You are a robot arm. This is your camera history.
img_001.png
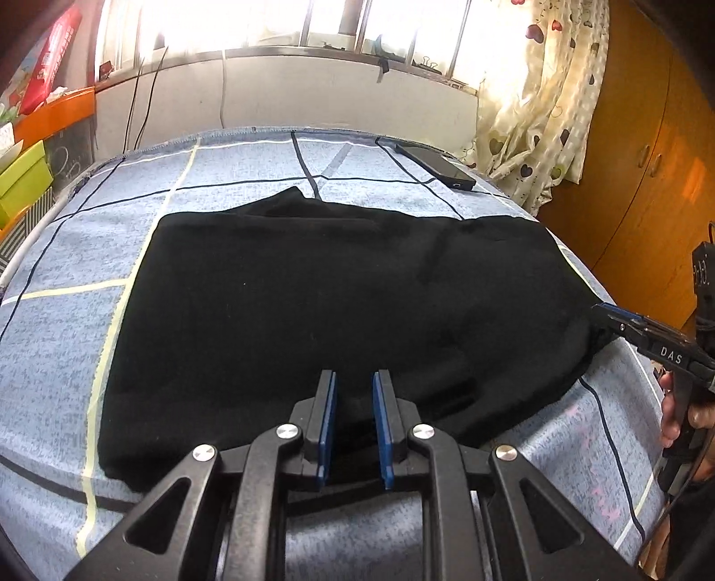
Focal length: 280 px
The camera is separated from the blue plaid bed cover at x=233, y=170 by 293 mm.
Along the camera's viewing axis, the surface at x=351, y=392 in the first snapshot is 121 mm out.
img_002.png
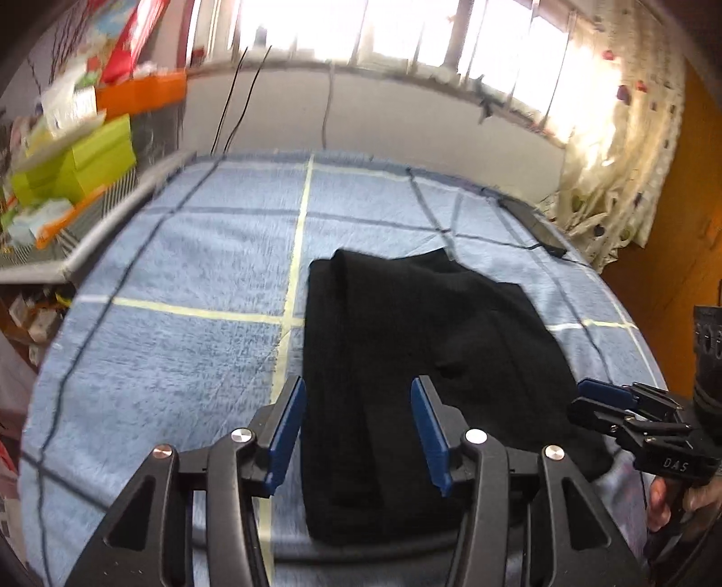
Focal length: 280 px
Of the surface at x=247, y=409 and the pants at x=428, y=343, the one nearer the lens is the surface at x=247, y=409.
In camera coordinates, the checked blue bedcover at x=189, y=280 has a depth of 196 mm.
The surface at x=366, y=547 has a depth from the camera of 99 mm.
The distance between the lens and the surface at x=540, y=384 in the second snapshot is 156 mm.
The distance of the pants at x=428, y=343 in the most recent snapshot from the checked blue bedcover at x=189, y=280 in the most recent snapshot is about 187 mm.
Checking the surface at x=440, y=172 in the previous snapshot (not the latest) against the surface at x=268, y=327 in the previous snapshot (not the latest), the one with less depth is the surface at x=268, y=327 in the previous snapshot (not the latest).
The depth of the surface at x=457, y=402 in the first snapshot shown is 124 mm.
